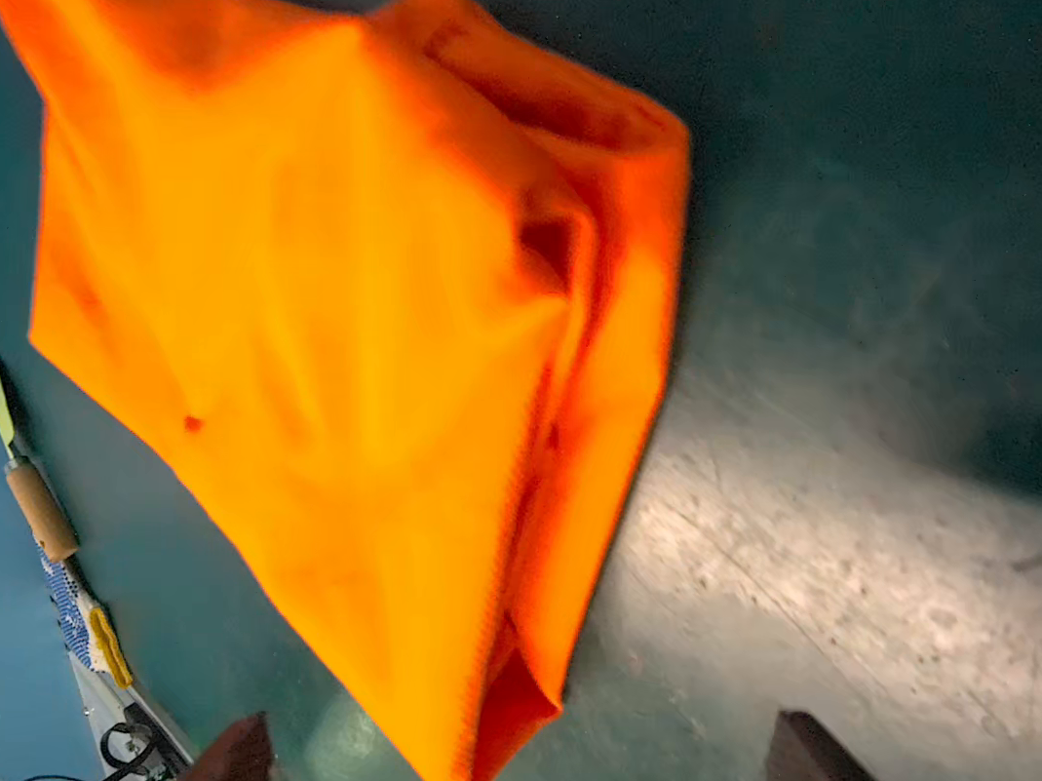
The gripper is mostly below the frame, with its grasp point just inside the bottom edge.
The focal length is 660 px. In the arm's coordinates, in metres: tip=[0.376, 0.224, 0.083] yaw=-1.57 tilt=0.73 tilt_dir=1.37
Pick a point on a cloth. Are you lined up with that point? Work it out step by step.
Cloth: at (364, 216)
Spot straight below the gripper: (708, 544)
Gap right in the image ≈ -0.075 m
Gap up in the image ≈ 0.063 m
Image right, in the arm's axes = (cos(yaw), sin(yaw)) = (cos(-1.57), sin(-1.57)) = (0.001, -1.000)
Image up, in the arm's axes = (-sin(yaw), cos(yaw)) = (1.000, 0.001)
Move = gap right × image right + gap up × image up = -0.075 × (0.001, -1.000) + 0.063 × (1.000, 0.001) = (0.063, 0.075) m
Target = tip + move = (0.376, 0.224) + (0.063, 0.075) = (0.439, 0.299) m
Distance to move = √(0.063² + 0.075²) = 0.098 m
Lined up (within 0.02 m)? 0.098 ≥ 0.02, so no
